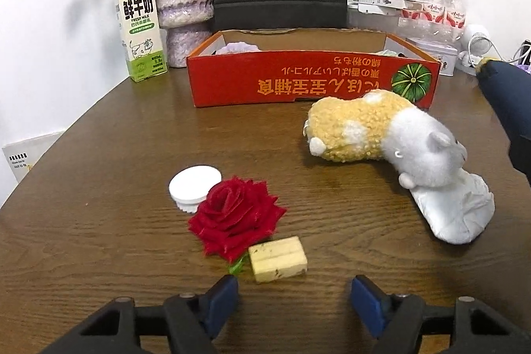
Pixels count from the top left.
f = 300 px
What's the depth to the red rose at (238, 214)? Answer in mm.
Depth: 168 millimetres.
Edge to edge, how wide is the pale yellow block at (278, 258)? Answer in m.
It measures about 0.031 metres.
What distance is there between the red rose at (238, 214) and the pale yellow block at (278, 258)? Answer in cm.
3.4 centimetres or so.
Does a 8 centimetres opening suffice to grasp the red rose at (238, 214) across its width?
yes
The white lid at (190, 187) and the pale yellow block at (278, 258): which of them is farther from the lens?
the white lid
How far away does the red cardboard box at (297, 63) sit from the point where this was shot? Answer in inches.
Close to 12.5 inches.
